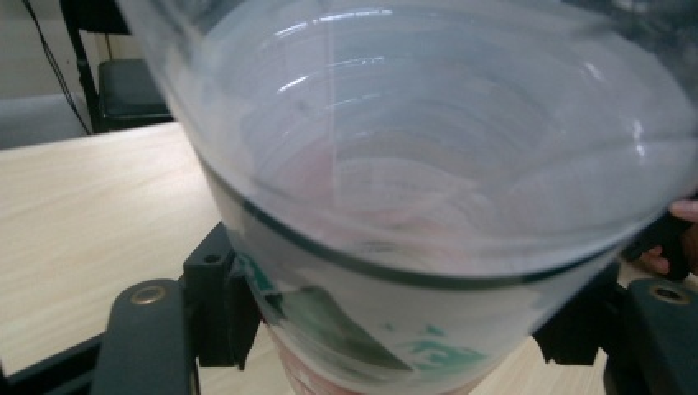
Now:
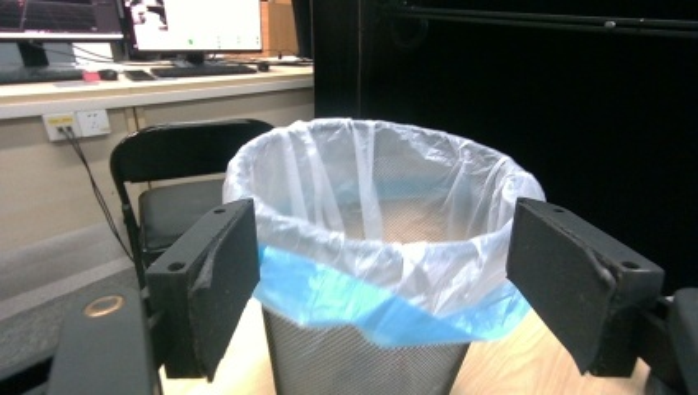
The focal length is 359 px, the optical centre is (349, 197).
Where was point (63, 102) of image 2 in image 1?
out of view
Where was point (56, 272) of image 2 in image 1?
[5, 143]
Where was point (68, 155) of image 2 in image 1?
[14, 5]
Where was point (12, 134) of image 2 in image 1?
out of view
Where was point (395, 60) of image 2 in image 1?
out of view
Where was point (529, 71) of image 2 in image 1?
out of view
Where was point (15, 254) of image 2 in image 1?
out of view
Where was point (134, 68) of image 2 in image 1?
out of view
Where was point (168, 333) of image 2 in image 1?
on the gripper
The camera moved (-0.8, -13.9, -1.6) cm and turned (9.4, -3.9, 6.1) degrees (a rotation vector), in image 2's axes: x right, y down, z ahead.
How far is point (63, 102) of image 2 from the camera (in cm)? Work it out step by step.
Same point in image 1: out of view, so can't triangulate
Depth by eye ≈ 114.6 cm
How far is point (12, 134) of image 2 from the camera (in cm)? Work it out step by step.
Same point in image 1: out of view, so can't triangulate
Depth by eye ≈ 111.0 cm
